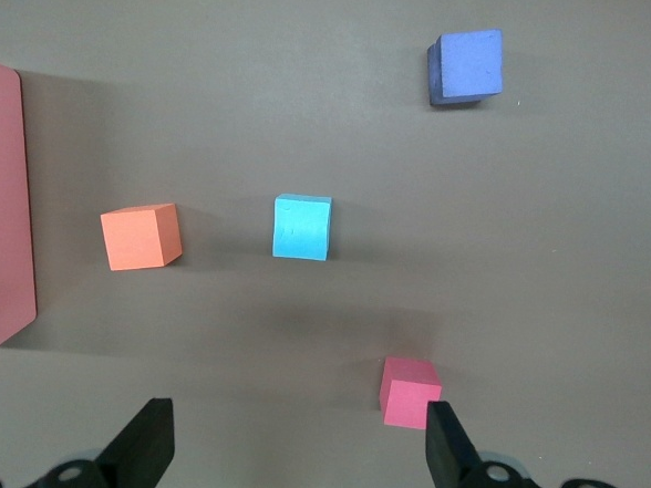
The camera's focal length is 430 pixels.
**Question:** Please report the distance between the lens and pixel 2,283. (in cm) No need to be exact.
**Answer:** 47 cm.

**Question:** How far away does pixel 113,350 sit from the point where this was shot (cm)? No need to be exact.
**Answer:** 55 cm.

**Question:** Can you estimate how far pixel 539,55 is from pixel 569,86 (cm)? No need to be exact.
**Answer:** 5 cm.

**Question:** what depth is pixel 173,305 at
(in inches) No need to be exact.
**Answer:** 21 in.

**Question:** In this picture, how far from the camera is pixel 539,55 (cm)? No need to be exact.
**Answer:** 47 cm.

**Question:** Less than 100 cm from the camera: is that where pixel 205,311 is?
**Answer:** Yes.

